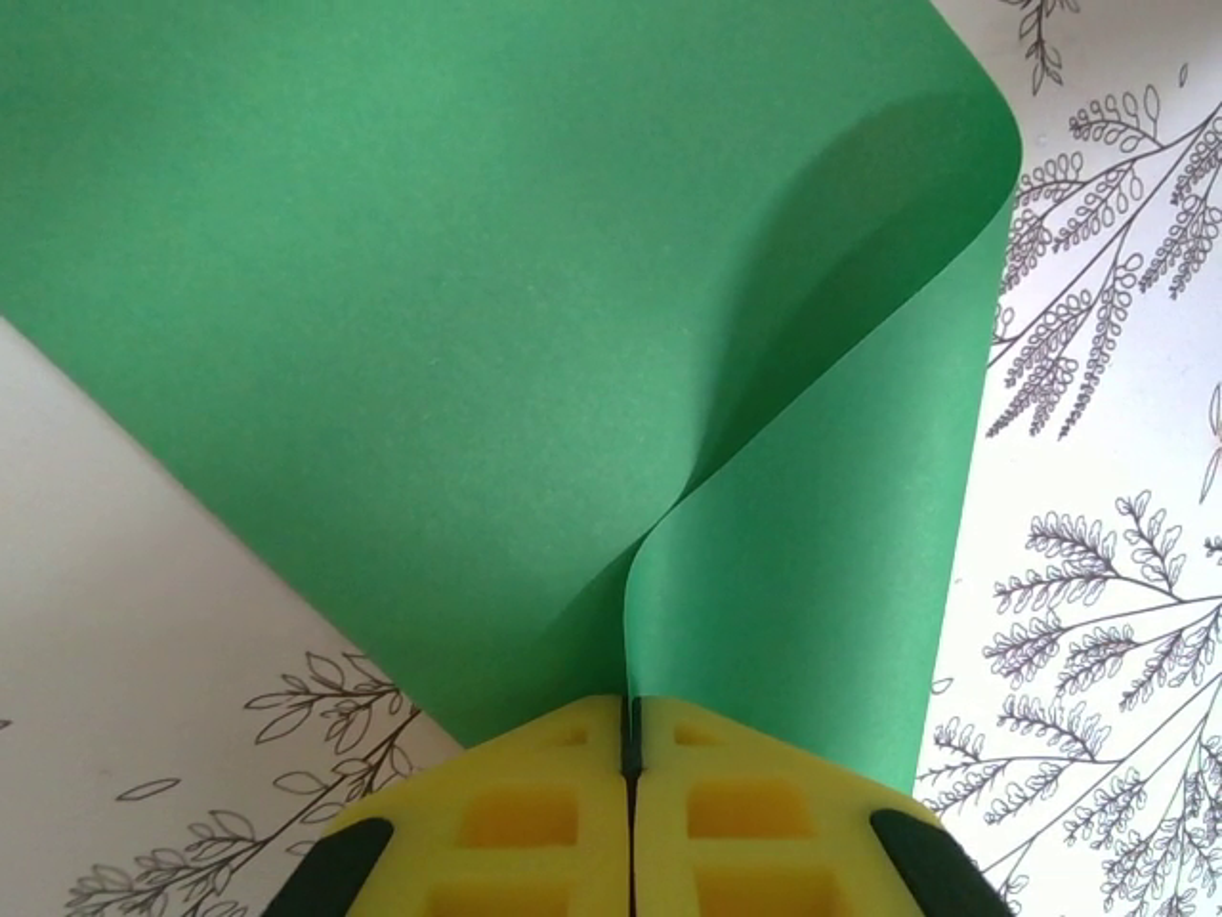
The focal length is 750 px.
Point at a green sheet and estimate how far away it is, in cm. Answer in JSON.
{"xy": [455, 287], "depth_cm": 7.9}
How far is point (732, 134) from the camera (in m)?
0.09
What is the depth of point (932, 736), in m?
0.11
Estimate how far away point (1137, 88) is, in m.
0.10
